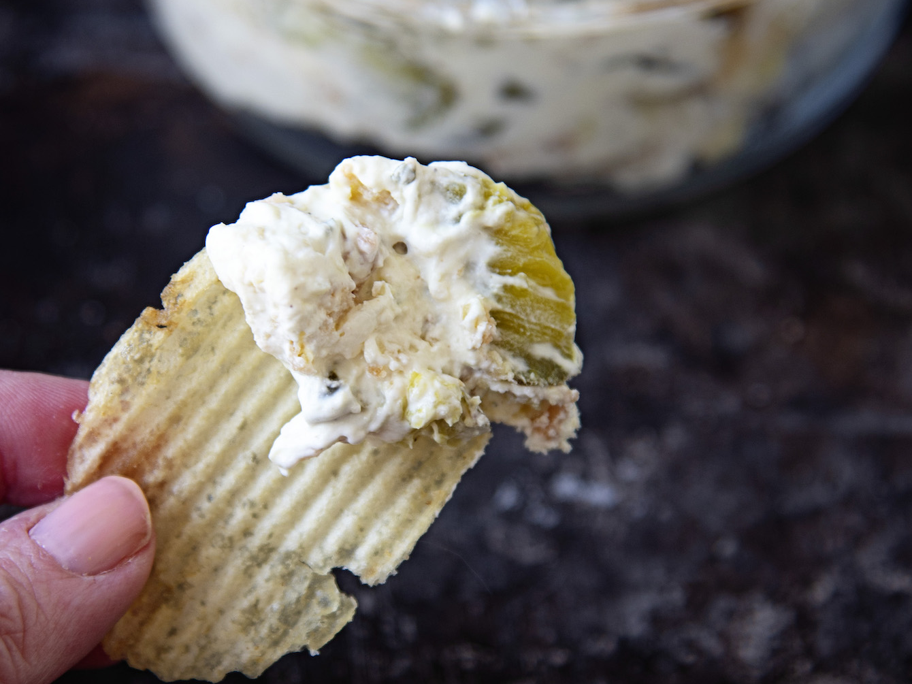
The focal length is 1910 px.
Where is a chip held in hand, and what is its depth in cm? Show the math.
Pixel: (322, 402)
Edge pixels: (107, 652), (512, 192)
Size in the image = sqrt((512 - 107)^2 + (652 - 192)^2) = 613 px
True size ≈ 6.6 cm
Depth = focal length * true size / size in the image = 1910 * 6.6 / 613 = 20.6 cm
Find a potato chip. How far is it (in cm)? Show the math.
Pixel: (234, 491)
Edge pixels: (139, 320), (333, 633)
Size in the image = sqrt((333 - 139)^2 + (633 - 320)^2) = 368 px
True size ≈ 4.0 cm
Depth = focal length * true size / size in the image = 1910 * 4.0 / 368 = 20.8 cm
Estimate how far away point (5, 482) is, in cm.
25.4
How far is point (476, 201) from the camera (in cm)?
20.2
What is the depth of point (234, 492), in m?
0.21
